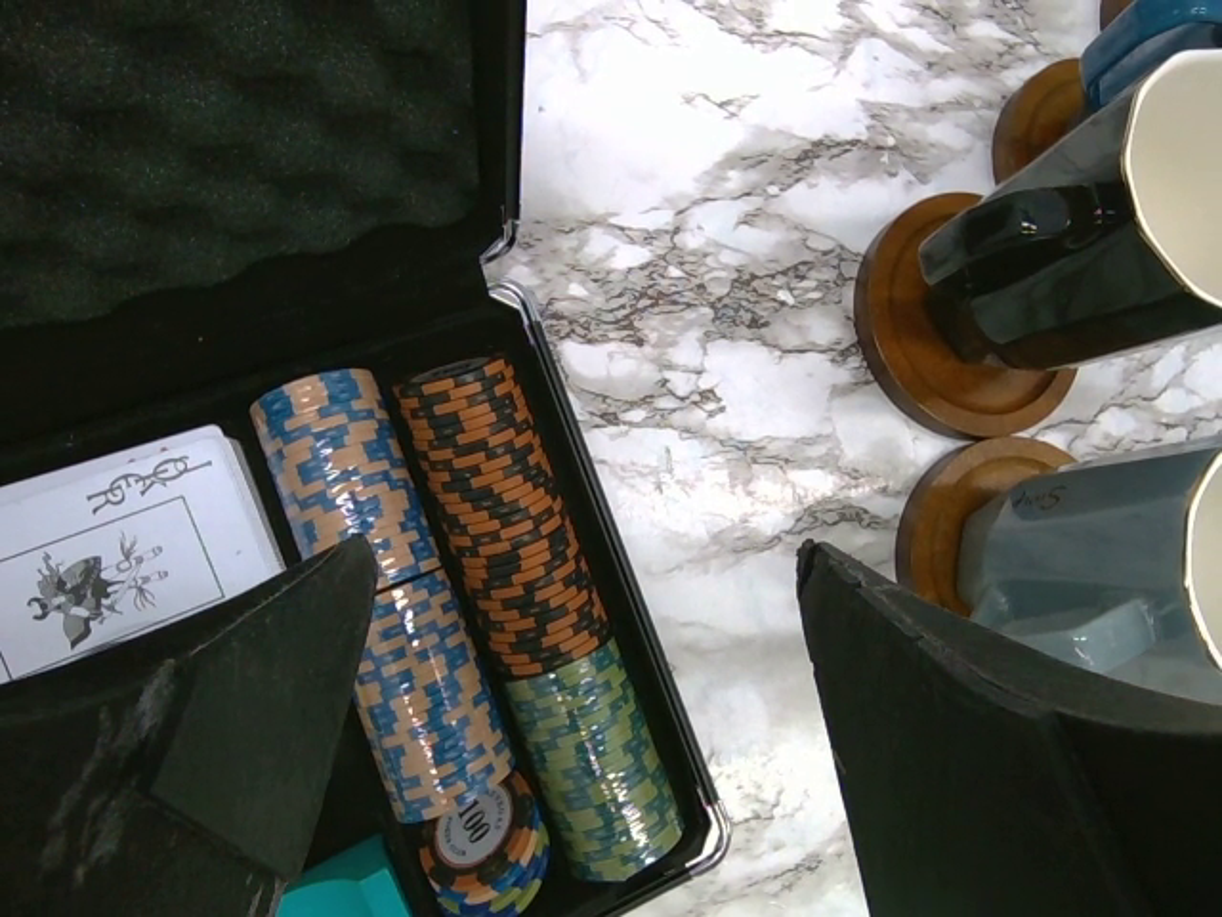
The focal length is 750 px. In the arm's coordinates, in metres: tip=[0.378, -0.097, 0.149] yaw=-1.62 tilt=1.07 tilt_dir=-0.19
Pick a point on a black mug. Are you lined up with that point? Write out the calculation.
Black mug: at (1089, 258)
Going straight down, the gripper lands at: (529, 575)
Gap right in the image ≈ 0.166 m
Gap up in the image ≈ 0.095 m
Image right, in the arm's axes = (cos(yaw), sin(yaw)) = (cos(-1.62), sin(-1.62)) = (-0.049, -0.999)
Image up, in the arm's axes = (-sin(yaw), cos(yaw)) = (0.999, -0.049)
Move = gap right × image right + gap up × image up = 0.166 × (-0.049, -0.999) + 0.095 × (0.999, -0.049) = (0.087, -0.170) m
Goal = tip + move = (0.378, -0.097) + (0.087, -0.170) = (0.465, -0.267) m
Distance to move = √(0.087² + (-0.170)²) = 0.191 m
Lined up (within 0.02 m)? 0.191 ≥ 0.02, so no
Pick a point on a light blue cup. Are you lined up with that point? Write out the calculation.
Light blue cup: at (1152, 29)
Going straight down, the gripper lands at: (529, 575)
Gap right in the image ≈ 0.198 m
Gap up in the image ≈ 0.179 m
Image right, in the arm's axes = (cos(yaw), sin(yaw)) = (cos(-1.62), sin(-1.62)) = (-0.049, -0.999)
Image up, in the arm's axes = (-sin(yaw), cos(yaw)) = (0.999, -0.049)
Move = gap right × image right + gap up × image up = 0.198 × (-0.049, -0.999) + 0.179 × (0.999, -0.049) = (0.169, -0.207) m
Goal = tip + move = (0.378, -0.097) + (0.169, -0.207) = (0.547, -0.304) m
Distance to move = √(0.169² + (-0.207)²) = 0.267 m
Lined up (within 0.02 m)? 0.267 ≥ 0.02, so no
